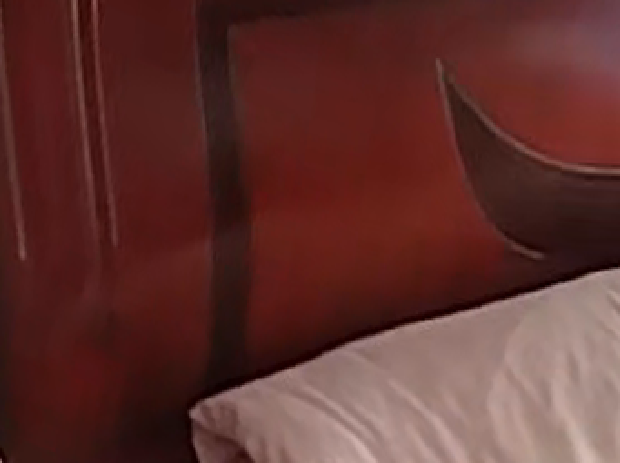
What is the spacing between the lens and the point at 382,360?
1247mm

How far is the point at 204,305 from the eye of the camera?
1.289 metres

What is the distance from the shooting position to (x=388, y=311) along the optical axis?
4.932ft

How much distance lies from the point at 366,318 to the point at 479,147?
0.691ft

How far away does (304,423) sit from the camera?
3.807 ft

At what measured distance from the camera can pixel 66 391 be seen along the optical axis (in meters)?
1.163

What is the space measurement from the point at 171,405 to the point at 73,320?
0.162 meters

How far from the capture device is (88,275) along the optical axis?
1.121 metres

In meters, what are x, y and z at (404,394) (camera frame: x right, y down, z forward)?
(0.078, 0.135, 1.198)

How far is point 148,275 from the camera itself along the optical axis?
1.268 meters

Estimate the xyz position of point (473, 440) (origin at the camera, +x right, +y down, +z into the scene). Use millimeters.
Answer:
(131, 168, 1173)

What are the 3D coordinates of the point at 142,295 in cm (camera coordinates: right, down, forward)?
(-14.6, 5.5, 125.5)

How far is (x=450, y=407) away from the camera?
3.881 ft

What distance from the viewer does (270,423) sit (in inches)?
45.73
